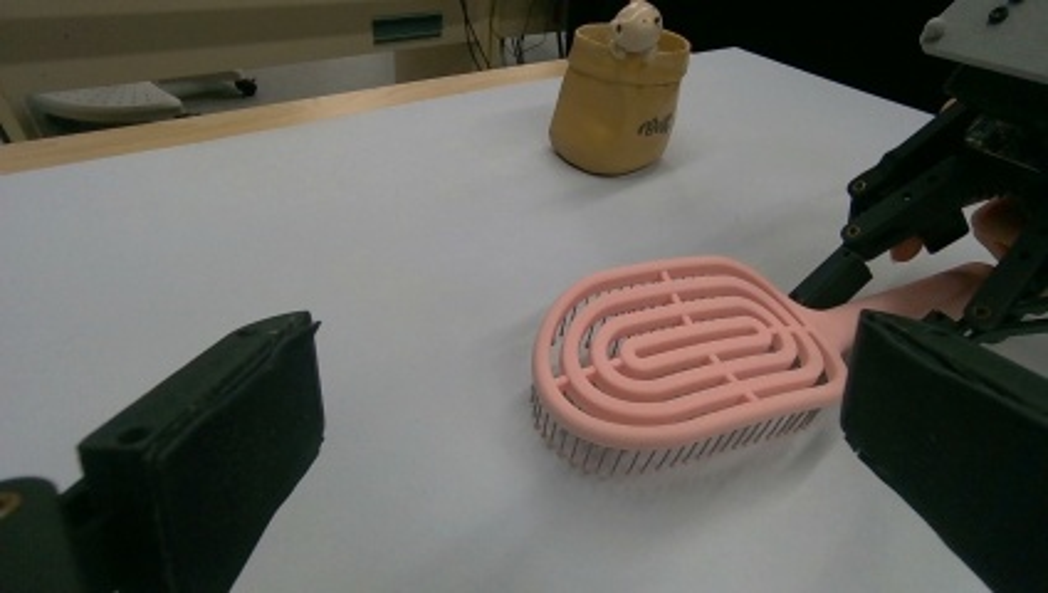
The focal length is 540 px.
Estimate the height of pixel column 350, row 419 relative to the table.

0.0cm

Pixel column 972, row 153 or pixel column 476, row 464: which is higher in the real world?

pixel column 972, row 153

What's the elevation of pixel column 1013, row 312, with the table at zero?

5.3cm

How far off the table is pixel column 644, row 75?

6.6cm

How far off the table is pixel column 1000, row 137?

9.4cm

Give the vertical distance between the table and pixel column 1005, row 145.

9.2cm

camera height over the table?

15.9cm

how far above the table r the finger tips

8.2cm

